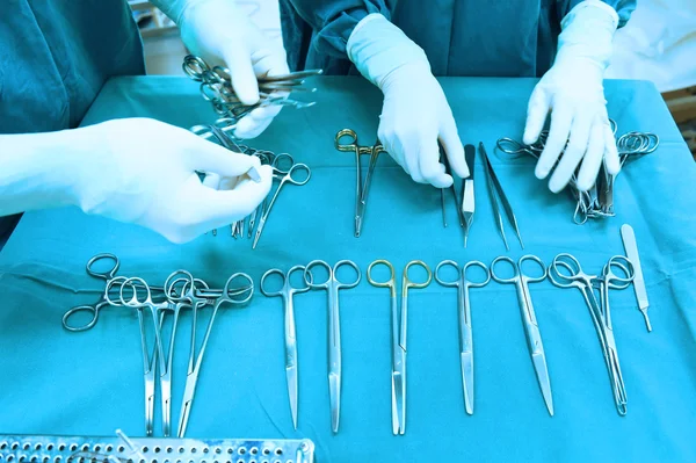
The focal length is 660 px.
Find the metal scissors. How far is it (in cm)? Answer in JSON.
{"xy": [333, 327], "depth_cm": 63.6}
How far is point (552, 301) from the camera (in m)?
0.664
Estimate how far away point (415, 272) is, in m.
0.689
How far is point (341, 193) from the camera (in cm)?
76.0
